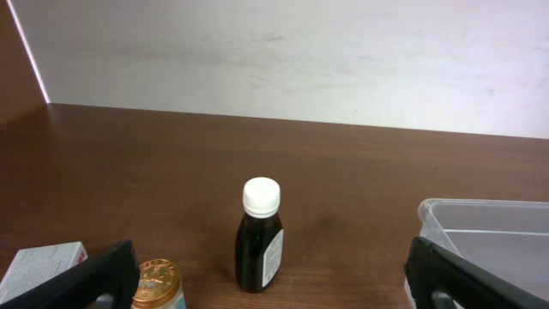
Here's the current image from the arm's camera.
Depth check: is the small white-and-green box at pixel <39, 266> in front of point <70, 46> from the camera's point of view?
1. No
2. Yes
2.
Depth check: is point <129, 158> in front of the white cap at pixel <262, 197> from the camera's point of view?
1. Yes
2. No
2.
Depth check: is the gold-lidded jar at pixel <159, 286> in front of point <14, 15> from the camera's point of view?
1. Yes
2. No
1.
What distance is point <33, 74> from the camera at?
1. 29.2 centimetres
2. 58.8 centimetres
2.
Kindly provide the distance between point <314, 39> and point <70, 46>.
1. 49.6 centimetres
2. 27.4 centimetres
1.
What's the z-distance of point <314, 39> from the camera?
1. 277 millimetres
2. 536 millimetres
2.
